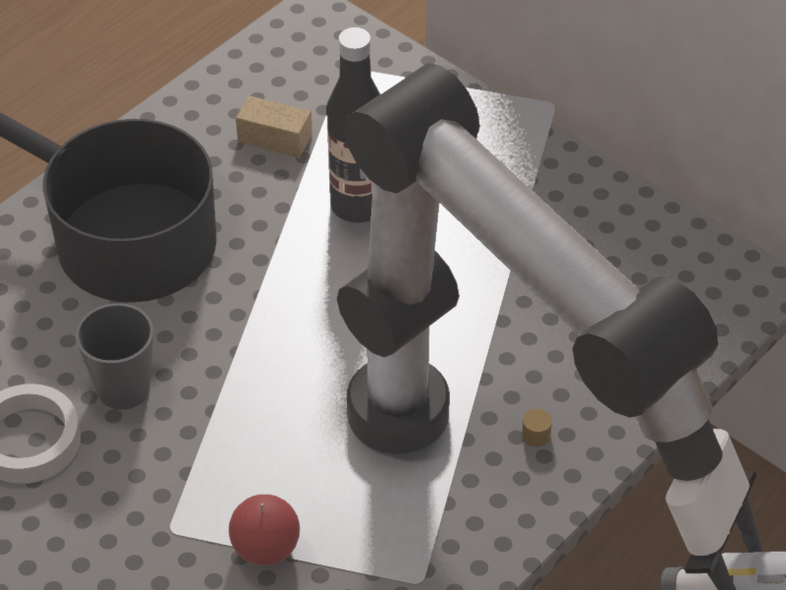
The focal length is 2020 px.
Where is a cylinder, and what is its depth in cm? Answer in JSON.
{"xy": [536, 427], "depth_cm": 191.3}
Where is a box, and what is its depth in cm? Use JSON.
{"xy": [274, 126], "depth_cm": 215.8}
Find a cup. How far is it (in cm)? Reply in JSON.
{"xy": [117, 353], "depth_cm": 197.2}
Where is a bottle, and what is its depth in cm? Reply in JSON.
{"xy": [341, 103], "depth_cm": 200.3}
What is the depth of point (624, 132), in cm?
249.6
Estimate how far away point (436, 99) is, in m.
1.615
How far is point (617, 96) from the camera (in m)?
2.465
